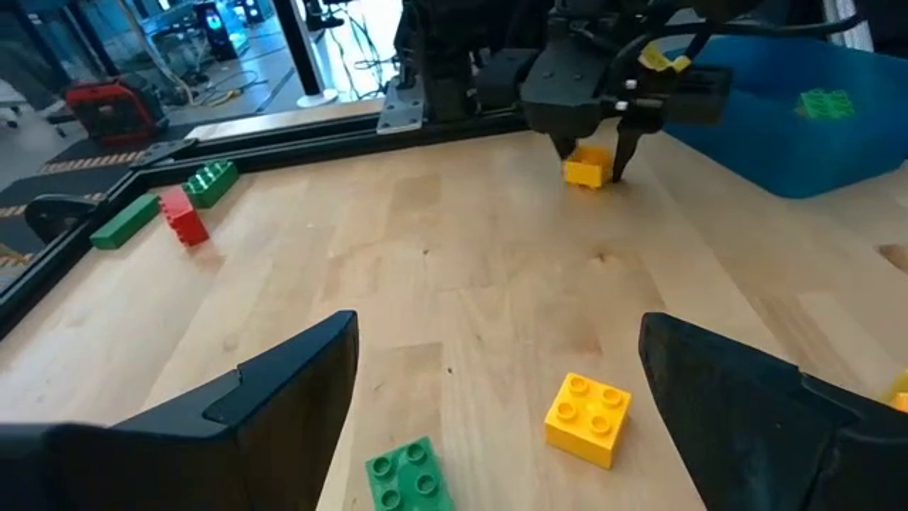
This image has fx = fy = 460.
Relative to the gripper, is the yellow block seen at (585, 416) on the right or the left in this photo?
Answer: right
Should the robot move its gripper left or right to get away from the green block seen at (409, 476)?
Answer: right
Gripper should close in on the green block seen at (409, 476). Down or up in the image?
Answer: down
